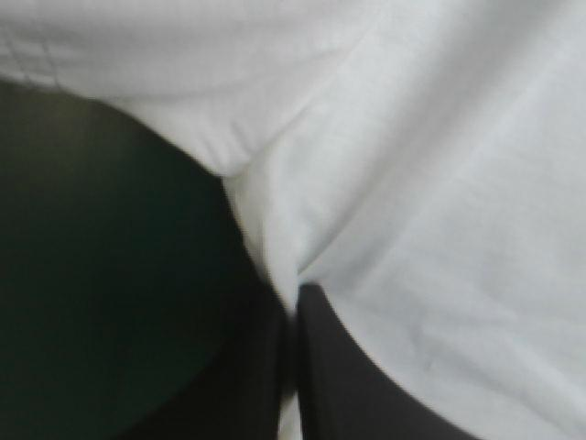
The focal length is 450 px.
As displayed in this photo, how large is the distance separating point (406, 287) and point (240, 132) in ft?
0.194

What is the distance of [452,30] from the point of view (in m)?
0.101

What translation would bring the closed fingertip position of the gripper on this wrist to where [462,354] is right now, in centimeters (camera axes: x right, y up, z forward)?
(4.7, -1.2, 0.7)

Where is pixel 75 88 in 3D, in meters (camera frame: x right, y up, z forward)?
(-0.045, 0.023, 0.097)

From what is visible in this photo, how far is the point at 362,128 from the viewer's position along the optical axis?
0.106 metres

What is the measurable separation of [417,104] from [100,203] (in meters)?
0.078

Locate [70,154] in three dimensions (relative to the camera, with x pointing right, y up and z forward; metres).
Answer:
(-0.050, 0.010, 0.105)

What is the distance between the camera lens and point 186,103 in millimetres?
99

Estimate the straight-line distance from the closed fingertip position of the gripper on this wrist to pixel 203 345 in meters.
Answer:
0.027

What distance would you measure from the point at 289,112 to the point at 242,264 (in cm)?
4.1

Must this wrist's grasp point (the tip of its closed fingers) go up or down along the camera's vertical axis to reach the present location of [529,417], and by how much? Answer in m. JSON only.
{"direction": "down", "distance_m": 0.034}

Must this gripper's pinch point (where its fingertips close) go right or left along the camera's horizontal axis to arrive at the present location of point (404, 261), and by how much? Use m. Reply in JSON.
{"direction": "right", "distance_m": 0.028}

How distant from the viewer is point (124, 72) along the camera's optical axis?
9.4 centimetres

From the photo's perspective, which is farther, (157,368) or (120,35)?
(157,368)

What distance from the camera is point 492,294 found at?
0.122 m

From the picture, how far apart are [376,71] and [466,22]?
0.071 feet

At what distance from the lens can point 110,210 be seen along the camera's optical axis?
110 mm

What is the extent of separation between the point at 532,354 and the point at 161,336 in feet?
0.339

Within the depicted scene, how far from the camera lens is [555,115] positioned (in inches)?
4.27

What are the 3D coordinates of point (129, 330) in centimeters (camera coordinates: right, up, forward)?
(-4.3, -3.6, 12.2)

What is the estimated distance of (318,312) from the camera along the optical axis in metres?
0.099

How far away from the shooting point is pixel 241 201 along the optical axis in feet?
0.354

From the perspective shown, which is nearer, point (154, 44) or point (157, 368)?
point (154, 44)

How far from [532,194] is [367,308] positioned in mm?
51
